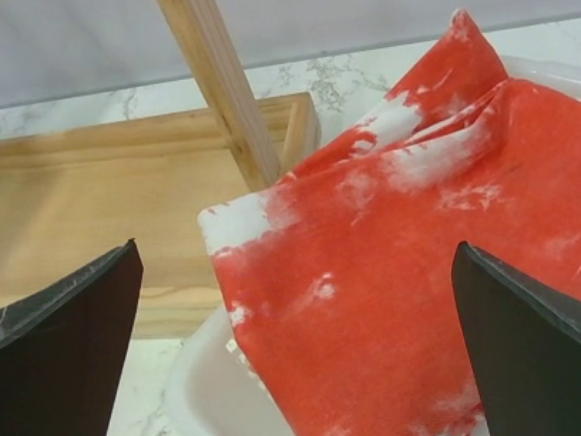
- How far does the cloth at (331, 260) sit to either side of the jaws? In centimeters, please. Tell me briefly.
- Just about 1.9cm right.
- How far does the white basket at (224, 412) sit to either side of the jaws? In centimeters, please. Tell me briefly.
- Just about 4.1cm left.
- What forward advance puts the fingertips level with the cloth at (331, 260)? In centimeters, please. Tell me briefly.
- About 9.3cm, forward only.
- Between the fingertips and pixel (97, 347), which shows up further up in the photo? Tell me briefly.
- The fingertips are further up in the photo.
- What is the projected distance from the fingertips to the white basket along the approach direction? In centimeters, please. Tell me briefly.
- Around 2.2cm forward.
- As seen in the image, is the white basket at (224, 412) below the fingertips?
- Yes.
